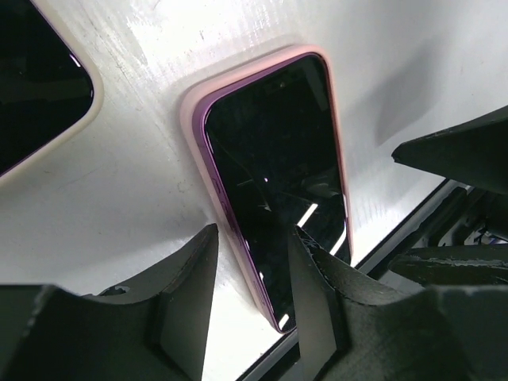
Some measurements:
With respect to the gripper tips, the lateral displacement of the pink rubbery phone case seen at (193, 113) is 23 millimetres to the left.
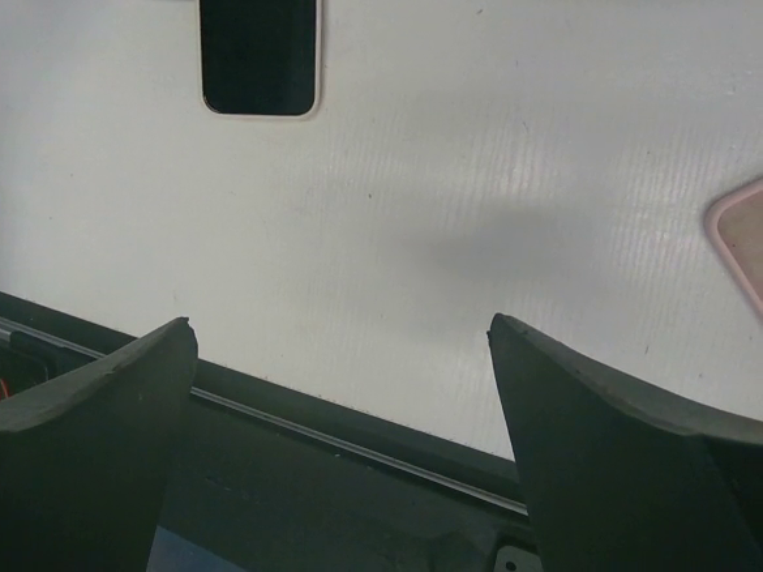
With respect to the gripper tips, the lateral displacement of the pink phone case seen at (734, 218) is 190 millimetres to the right.
